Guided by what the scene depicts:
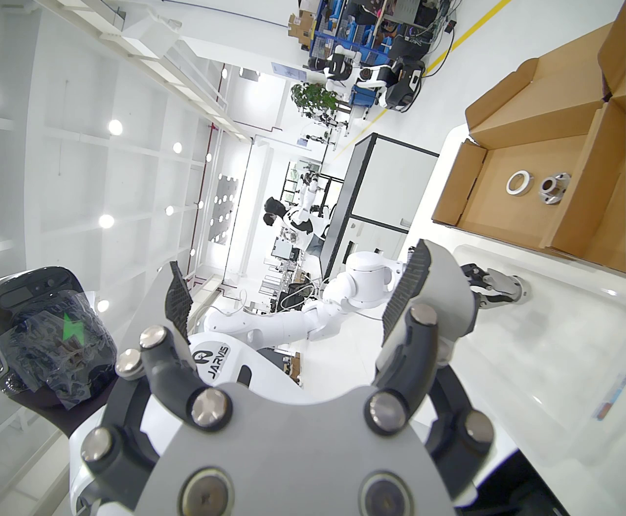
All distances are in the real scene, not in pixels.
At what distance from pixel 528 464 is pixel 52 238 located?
13.887 ft

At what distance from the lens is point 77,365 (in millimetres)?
329

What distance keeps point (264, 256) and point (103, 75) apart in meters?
4.726

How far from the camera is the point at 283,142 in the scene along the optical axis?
19.729 feet

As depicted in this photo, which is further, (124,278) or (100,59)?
(124,278)

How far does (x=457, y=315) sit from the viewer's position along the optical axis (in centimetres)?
7.7

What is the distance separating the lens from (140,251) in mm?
4407

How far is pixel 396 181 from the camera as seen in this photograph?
1053 millimetres

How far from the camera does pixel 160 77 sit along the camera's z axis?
363.0 centimetres

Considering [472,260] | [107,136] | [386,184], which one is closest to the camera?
[472,260]

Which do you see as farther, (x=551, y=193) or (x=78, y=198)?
(x=78, y=198)

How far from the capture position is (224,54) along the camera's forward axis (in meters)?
3.601

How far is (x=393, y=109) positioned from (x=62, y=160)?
175.53 inches

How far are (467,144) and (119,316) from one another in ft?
17.529

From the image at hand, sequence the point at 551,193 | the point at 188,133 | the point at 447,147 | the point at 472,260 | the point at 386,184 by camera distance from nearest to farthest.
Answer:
the point at 551,193 → the point at 472,260 → the point at 447,147 → the point at 386,184 → the point at 188,133

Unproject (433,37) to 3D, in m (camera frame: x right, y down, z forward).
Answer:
(1.775, -2.889, 2.848)

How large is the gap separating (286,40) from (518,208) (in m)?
4.311

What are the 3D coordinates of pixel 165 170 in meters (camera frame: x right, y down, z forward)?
(-2.655, -1.641, 4.549)

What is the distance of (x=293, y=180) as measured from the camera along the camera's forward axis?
617.1cm

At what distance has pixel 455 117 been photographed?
1.972 metres

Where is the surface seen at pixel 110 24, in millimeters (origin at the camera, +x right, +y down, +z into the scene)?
(-2275, -2786, 2529)

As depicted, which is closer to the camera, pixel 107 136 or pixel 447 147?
pixel 447 147

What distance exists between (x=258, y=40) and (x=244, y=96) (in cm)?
262.4
